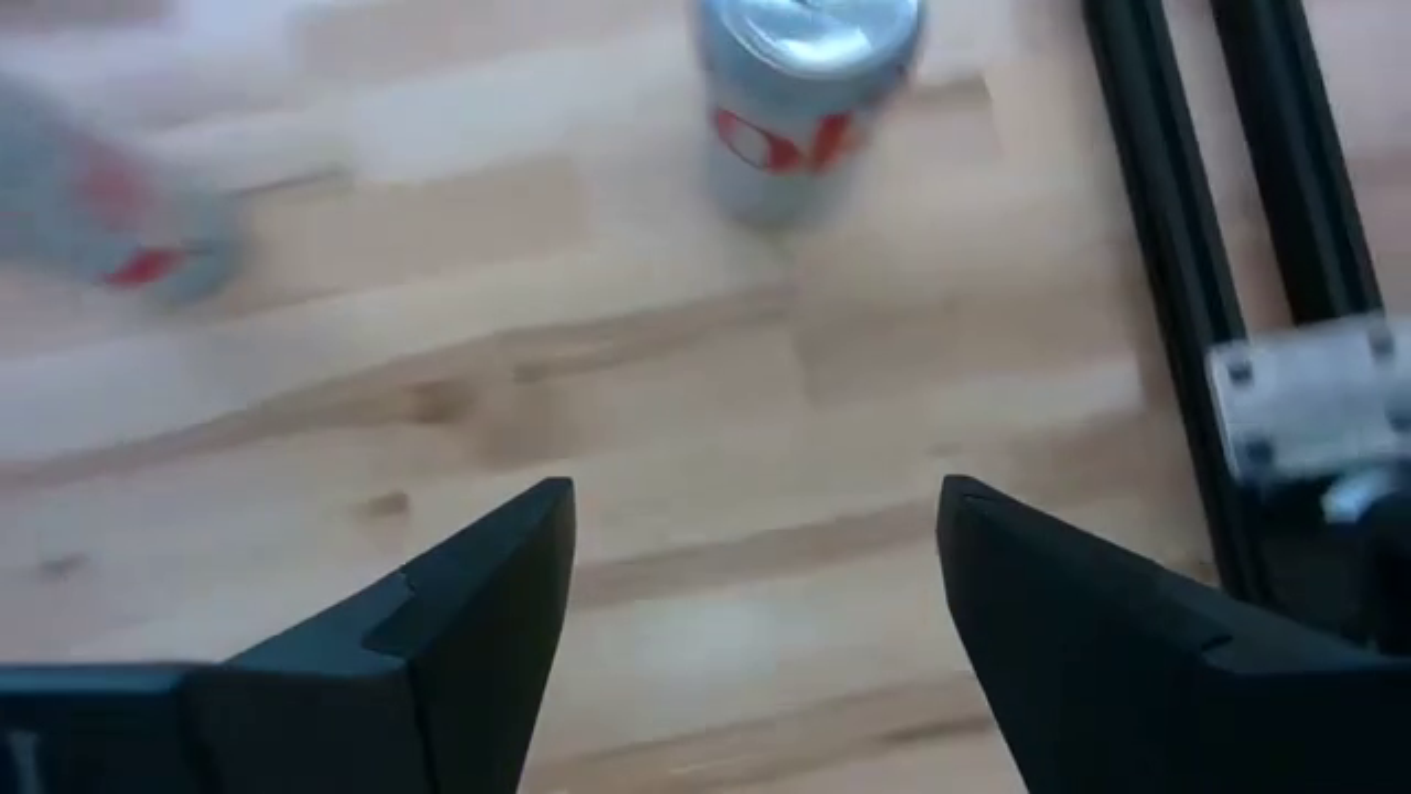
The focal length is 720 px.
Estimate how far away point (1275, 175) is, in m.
0.297
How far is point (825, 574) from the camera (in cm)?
30.3
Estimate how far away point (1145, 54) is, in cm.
29.9
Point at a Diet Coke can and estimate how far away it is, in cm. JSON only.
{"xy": [104, 217], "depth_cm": 24.6}
